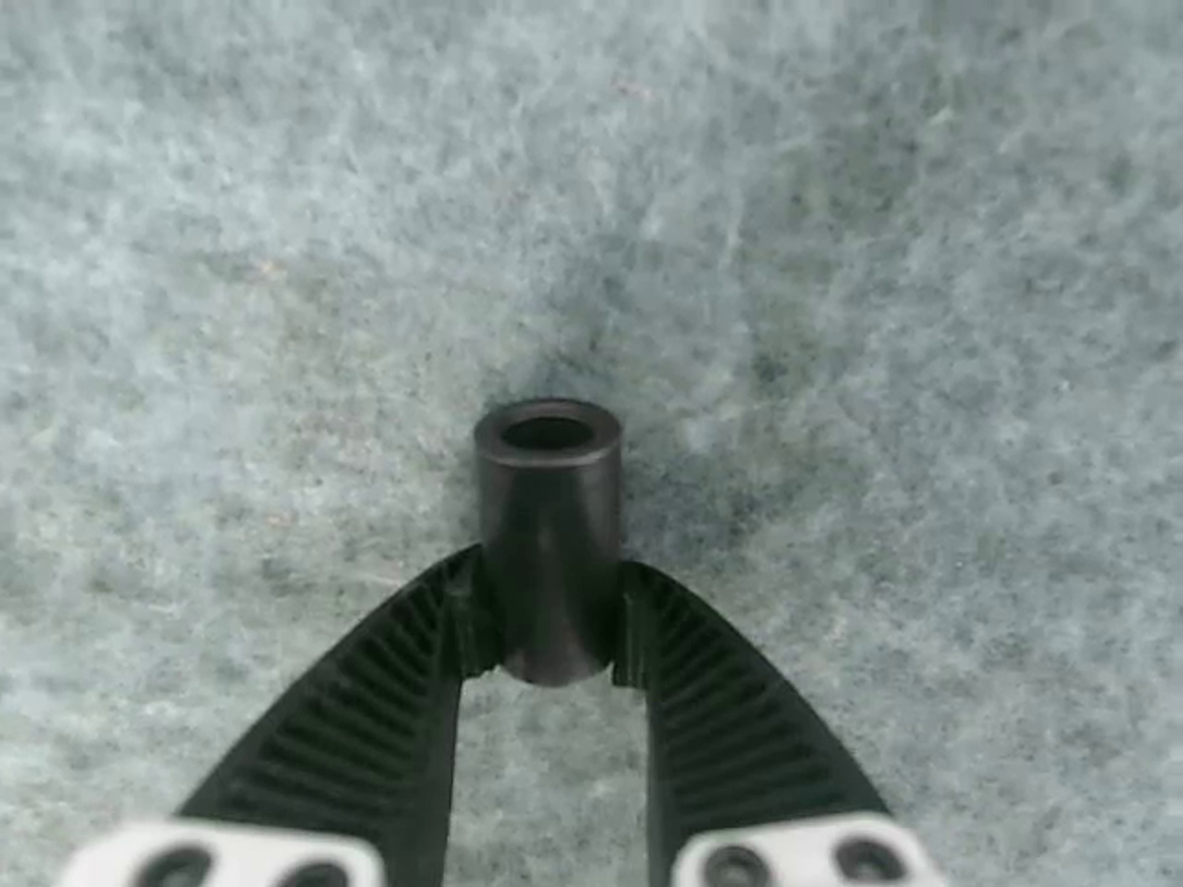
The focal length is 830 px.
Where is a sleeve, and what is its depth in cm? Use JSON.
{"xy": [548, 518], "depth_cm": 10.3}
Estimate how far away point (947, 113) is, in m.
0.108
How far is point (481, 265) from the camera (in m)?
0.113
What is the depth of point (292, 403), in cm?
11.8
